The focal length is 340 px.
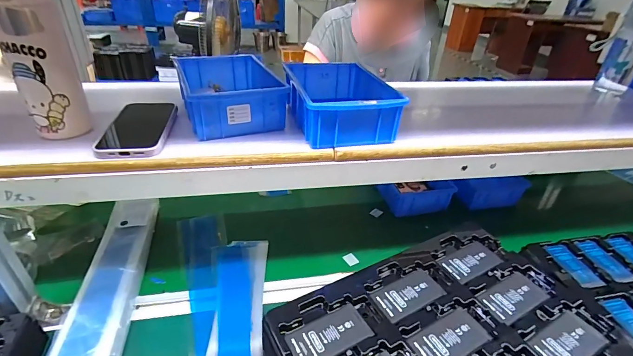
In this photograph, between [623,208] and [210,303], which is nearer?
[210,303]

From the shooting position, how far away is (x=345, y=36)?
1.037 m

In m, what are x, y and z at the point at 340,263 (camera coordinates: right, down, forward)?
(0.042, 0.148, 0.583)

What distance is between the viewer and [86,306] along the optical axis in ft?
1.486

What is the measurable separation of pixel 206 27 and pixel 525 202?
1.228 metres

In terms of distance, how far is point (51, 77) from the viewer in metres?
0.384

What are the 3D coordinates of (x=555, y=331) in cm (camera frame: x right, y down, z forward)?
(25.7, 16.5, 36.2)

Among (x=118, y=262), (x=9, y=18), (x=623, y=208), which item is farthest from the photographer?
(x=623, y=208)

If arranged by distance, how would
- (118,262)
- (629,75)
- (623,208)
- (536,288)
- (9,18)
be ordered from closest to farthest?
(9,18), (536,288), (118,262), (629,75), (623,208)

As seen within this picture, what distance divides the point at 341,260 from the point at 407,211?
0.180m

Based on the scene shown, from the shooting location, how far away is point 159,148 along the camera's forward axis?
40.8cm

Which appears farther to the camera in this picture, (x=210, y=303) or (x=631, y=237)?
(x=631, y=237)

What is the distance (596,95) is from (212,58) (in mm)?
765

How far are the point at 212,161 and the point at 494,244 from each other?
39.5 cm

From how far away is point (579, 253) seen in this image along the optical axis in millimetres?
559

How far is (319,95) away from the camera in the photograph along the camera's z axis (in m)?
0.582

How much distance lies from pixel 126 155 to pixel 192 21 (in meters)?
1.074

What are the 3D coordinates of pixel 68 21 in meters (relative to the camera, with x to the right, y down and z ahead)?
(-0.427, -0.269, 0.578)

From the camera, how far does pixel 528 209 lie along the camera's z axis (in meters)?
1.110

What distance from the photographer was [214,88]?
22.16 inches

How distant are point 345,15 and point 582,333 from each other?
96.4 centimetres

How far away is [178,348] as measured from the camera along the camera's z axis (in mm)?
442

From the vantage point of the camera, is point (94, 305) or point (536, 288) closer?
point (536, 288)
